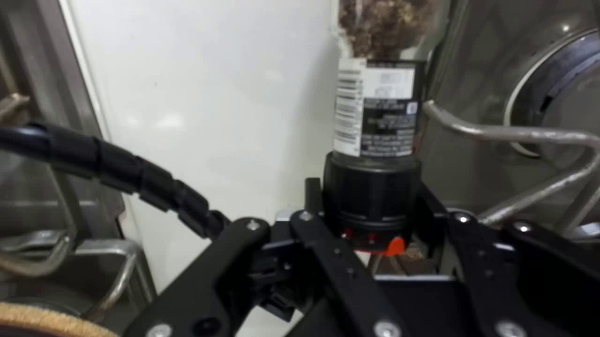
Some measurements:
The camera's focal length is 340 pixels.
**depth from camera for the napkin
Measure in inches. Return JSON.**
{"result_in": null}

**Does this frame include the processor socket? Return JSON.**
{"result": false}

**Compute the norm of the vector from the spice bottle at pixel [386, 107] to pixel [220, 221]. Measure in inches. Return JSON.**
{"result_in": 4.0}

